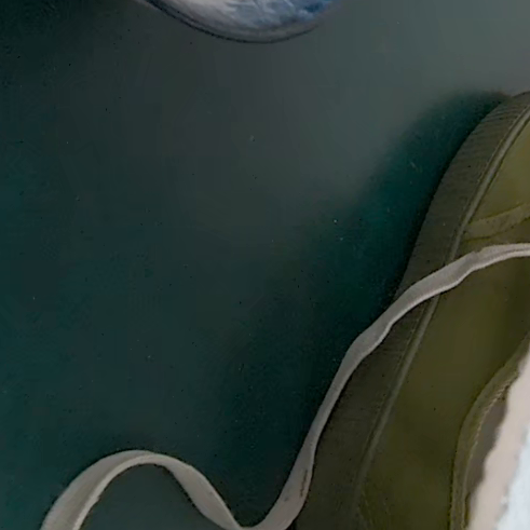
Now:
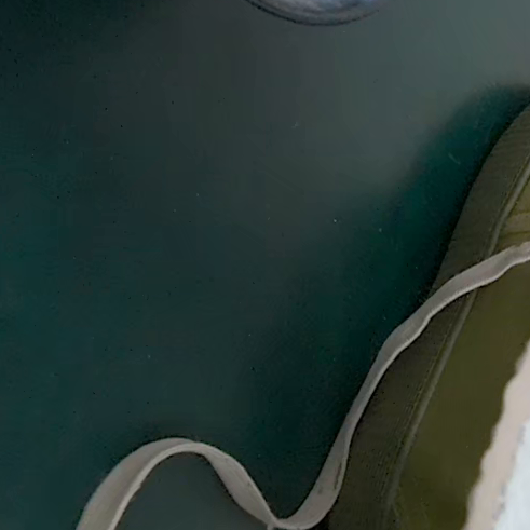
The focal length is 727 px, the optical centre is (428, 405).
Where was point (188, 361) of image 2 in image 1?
[146, 373]
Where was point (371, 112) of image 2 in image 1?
[328, 123]
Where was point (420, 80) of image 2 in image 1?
[377, 90]
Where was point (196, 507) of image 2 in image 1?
[159, 518]
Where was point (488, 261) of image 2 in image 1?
[448, 267]
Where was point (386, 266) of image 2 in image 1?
[349, 274]
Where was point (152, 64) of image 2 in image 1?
[100, 82]
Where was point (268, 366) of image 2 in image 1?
[229, 376]
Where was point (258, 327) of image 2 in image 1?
[218, 338]
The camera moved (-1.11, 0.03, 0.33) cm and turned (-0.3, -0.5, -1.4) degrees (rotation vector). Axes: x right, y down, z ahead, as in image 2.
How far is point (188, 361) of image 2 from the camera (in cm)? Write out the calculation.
In image 1: (146, 373)
Lens distortion: small
Corrected for the turn = (146, 373) rotated by (0.3, 0.5, 1.4) degrees = (154, 363)
Disparity in x = 154 - 188 = -34 px
Pixels from centre = 154 - 428 = -274 px
Depth = (focal length * move right - pixels from centre * move ahead) / disparity = (727 * (-1.11) - (-274) * 0.33) / (-34) = (-806.97 - (-90.42)) / (-34) = -716.55 / (-34) = 21.1 cm
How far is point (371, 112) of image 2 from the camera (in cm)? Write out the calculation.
In image 1: (328, 123)
Lens distortion: small, but non-square pixels can throw off triangulation
Depth ~ 25.6 cm
